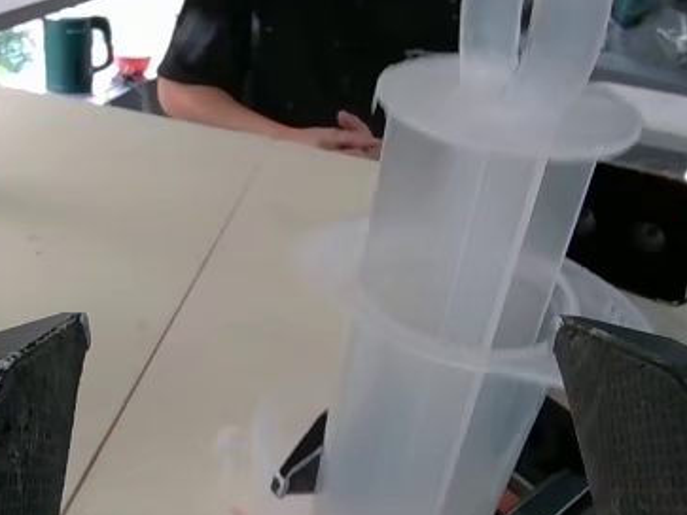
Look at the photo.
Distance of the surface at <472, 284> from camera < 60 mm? Nope.
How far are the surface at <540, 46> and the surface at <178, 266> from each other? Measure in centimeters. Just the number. 45.5
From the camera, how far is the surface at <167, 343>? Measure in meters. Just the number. 0.461
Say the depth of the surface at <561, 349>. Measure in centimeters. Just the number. 10.3
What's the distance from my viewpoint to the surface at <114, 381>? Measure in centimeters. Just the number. 42.1
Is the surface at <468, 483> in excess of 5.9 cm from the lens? Yep.
